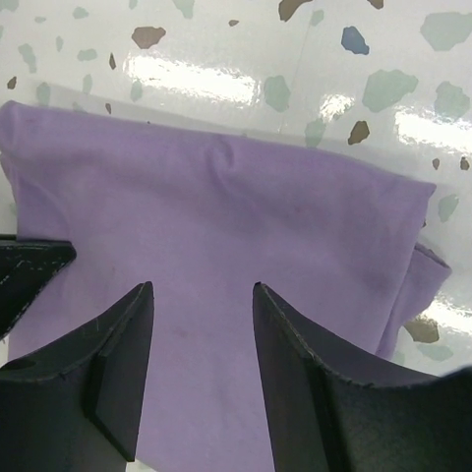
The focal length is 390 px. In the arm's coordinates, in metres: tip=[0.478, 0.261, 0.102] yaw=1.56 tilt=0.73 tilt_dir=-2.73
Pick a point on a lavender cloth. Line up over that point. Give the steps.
Lavender cloth: at (205, 215)
Going straight down, the gripper lands at: (251, 244)
Offset right in the picture: about -0.027 m
Offset up in the picture: about 0.016 m
Picture right, in the arm's axes = (cos(yaw), sin(yaw)) = (cos(1.56), sin(1.56)) = (0.011, 1.000)
Picture up, in the arm's axes = (-sin(yaw), cos(yaw)) = (-1.000, 0.011)
Move = offset right * picture right + offset up * picture up = -0.027 * (0.011, 1.000) + 0.016 * (-1.000, 0.011) = (-0.016, -0.027) m
Target = tip + move = (0.478, 0.261) + (-0.016, -0.027) = (0.462, 0.234) m
Distance to move = sqrt((-0.016)^2 + (-0.027)^2) = 0.031 m
Lined up already (within 0.02 m)? 0.031 >= 0.02, so no
